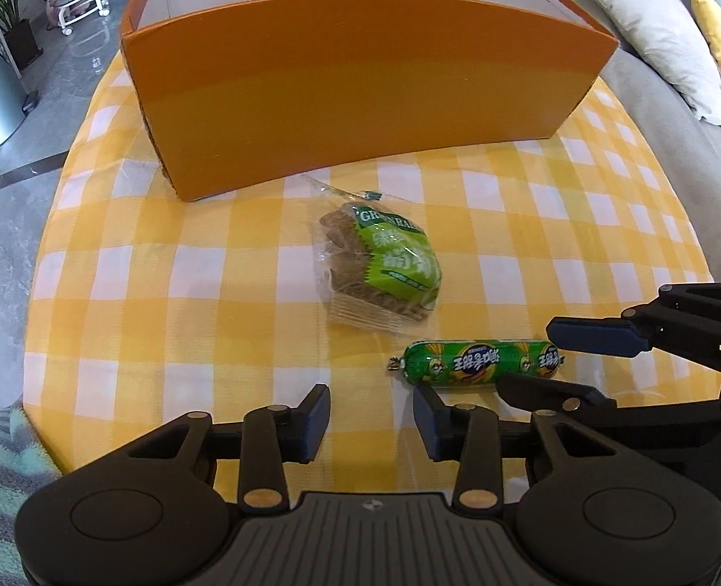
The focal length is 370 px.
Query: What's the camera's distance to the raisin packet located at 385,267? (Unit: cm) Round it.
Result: 15 centimetres
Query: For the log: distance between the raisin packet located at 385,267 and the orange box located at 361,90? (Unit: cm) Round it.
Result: 9 centimetres
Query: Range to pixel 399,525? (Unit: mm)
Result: 52 millimetres
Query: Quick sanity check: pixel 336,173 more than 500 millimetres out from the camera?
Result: no
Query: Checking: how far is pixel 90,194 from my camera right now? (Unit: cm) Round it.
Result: 19 centimetres
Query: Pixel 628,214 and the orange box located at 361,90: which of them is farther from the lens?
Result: pixel 628,214
